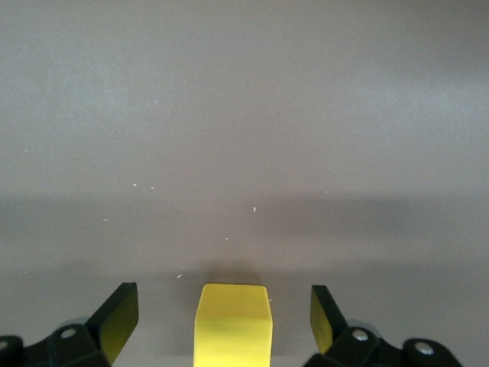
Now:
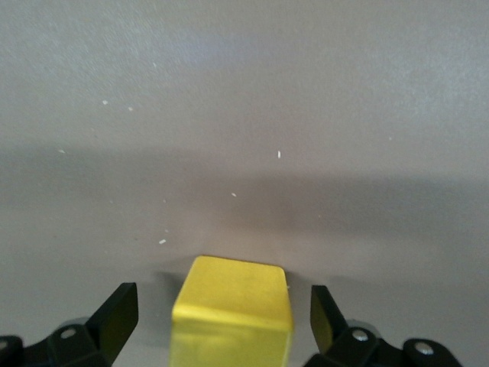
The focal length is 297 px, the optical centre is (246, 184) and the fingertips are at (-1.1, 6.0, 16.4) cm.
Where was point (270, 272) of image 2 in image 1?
[256, 290]
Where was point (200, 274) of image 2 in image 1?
[209, 295]
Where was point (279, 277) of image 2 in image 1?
[262, 293]
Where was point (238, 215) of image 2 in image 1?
[231, 252]
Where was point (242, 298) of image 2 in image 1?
[238, 309]
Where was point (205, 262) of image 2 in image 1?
[211, 287]
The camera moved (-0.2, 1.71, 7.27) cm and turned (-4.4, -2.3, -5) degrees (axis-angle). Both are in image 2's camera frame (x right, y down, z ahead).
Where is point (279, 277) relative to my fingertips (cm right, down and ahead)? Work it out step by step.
Same point in image 1: (262, 293)
Lens distortion: small
Without the rotation = (262, 293) rotated by (4.4, 2.3, 5) degrees = (265, 269)
Shift in x = 265 - 279 = -14 px
Pixels from centre = 265 - 246 = 19 px
Depth = (focal length × move right - pixels from centre × move ahead) / shift = (297 × (-0.2) - 19 × 7.27) / (-14) = (-59.4 - 138.13) / (-14) = -197.53 / (-14) = 14.1 cm
Right of the camera = (x - centre x) × depth / focal length = (279 - 246) × 14.1 / 297 = 1.6 cm
Down from the camera = (y - centre y) × depth / focal length = (277 - 184) × 14.1 / 297 = 4.4 cm
From the fingertips = (right, down, depth) - fingertips = (1.6, 4.4, 14.1) - (-1.1, 6.0, 16.4) = (2.7, -1.6, -2.3) cm
Is that point where the fingertips would close? maybe
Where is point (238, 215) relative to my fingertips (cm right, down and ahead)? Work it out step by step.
Same point in image 1: (231, 252)
Lens distortion: small
Without the rotation = (231, 252) rotated by (4.4, 2.3, 5) degrees = (238, 227)
Shift in y = 227 - 215 = 12 px
Pixels from centre = 227 - 184 = 43 px
Depth = (focal length × move down - pixels from centre × move ahead) / shift = (297 × 1.71 - 43 × 7.27) / 12 = (507.87 - 312.61) / 12 = 195.26 / 12 = 16.3 cm
Right of the camera = (x - centre x) × depth / focal length = (238 - 246) × 16.3 / 297 = -0.4 cm
Down from the camera = (y - centre y) × depth / focal length = (215 - 184) × 16.3 / 297 = 1.7 cm
From the fingertips = (right, down, depth) - fingertips = (-0.4, 1.7, 16.3) - (-1.1, 6.0, 16.4) = (0.7, -4.3, -0.1) cm
Is that point where the fingertips would close? no
